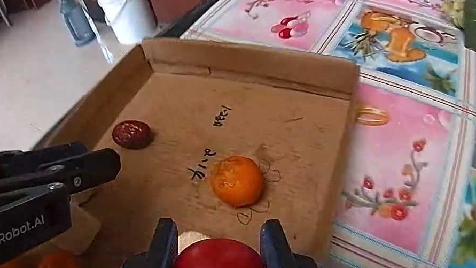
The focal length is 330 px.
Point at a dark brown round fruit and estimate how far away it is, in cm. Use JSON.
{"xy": [130, 134], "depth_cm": 24.7}
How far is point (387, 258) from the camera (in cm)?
16.4
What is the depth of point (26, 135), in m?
1.580
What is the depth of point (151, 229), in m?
0.205
